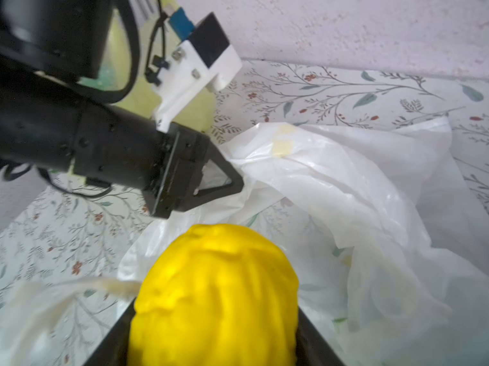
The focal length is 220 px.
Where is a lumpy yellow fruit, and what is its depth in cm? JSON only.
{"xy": [214, 325], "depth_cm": 6.4}
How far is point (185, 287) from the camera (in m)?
0.071
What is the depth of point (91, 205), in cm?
37.5
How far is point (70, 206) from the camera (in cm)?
39.3
